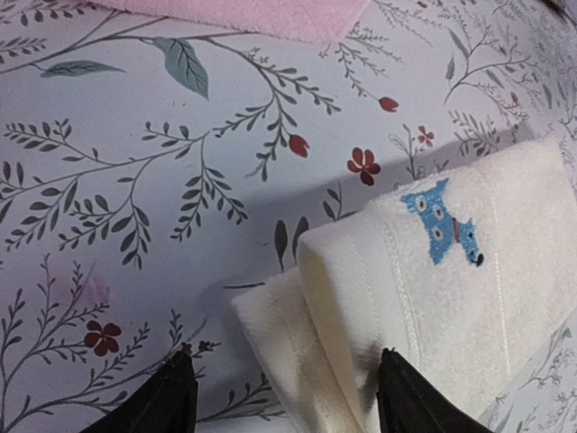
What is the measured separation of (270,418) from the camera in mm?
104

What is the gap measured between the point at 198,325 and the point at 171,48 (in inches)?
4.55

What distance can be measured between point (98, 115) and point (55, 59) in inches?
1.64

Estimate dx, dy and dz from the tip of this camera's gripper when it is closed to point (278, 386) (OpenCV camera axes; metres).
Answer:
(-0.003, 0.010, 0.003)

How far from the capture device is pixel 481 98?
6.76 inches

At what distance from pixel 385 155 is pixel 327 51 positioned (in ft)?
0.195

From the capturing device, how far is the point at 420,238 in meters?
0.108

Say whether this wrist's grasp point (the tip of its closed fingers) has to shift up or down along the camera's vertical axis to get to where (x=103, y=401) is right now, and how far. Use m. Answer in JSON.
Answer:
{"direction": "down", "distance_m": 0.020}

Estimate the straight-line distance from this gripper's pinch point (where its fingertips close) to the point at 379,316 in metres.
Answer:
0.035

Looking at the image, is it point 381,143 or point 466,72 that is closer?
point 381,143

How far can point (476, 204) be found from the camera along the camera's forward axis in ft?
0.418

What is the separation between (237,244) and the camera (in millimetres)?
112

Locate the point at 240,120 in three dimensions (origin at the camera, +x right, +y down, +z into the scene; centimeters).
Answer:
(-1.9, -3.7, 12.0)

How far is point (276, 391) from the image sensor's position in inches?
3.94

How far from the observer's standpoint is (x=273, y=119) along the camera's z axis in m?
0.124

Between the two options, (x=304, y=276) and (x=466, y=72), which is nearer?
(x=304, y=276)

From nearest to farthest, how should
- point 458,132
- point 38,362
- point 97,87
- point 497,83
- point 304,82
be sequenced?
1. point 38,362
2. point 97,87
3. point 304,82
4. point 458,132
5. point 497,83

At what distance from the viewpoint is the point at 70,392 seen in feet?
0.274

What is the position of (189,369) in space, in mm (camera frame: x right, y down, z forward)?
(-31, 51, 87)

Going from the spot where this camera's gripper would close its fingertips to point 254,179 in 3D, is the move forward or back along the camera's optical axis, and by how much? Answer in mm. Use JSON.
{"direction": "forward", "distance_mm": 24}

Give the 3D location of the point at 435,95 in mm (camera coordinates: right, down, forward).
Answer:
(87, -68, 156)

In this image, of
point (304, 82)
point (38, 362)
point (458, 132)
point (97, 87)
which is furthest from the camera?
point (458, 132)

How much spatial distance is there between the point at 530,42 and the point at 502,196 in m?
0.255

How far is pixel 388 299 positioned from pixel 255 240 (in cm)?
5.2

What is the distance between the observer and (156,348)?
3.83 inches

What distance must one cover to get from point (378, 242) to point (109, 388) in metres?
0.112
